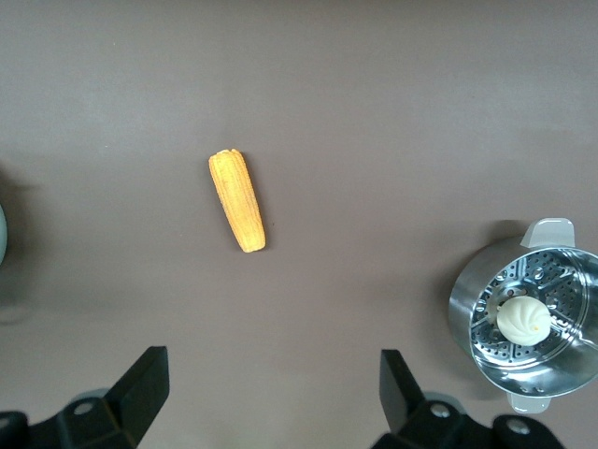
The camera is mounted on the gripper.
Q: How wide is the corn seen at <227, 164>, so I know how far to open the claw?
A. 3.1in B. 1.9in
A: B
